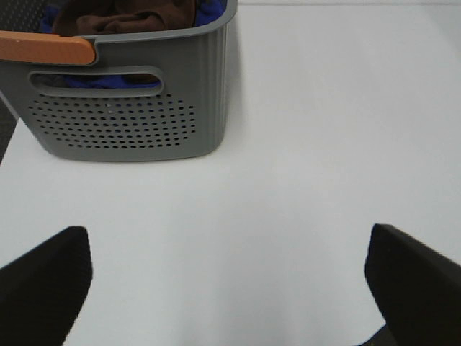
**Should someone push the orange handle @ x=43, y=47 rightward, as the camera sees it, to bring it within the gripper's reach?**
yes

**If you stood where the camera is, facing the same way, which way, right or left, would you turn your head to look straight at the orange handle @ x=43, y=47?**
left

